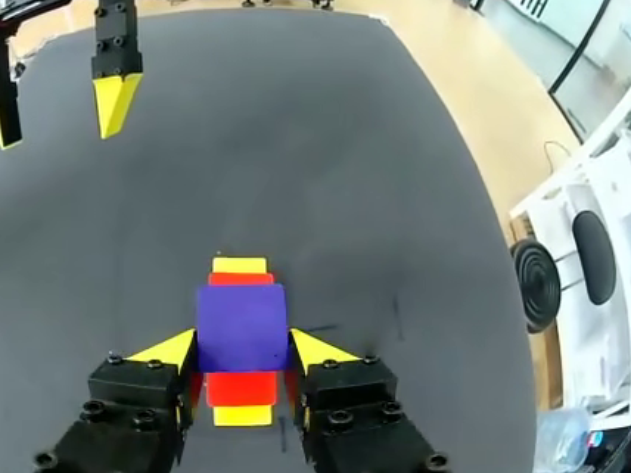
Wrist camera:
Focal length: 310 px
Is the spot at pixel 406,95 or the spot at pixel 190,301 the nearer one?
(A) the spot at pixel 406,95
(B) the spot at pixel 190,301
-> B
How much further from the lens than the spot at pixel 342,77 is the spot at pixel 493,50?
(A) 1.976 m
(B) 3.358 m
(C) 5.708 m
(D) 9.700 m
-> A
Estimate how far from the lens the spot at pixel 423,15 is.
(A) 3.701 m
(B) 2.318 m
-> B
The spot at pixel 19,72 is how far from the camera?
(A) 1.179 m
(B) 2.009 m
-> A
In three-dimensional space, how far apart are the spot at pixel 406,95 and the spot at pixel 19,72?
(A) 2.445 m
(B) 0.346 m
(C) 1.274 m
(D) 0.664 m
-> A
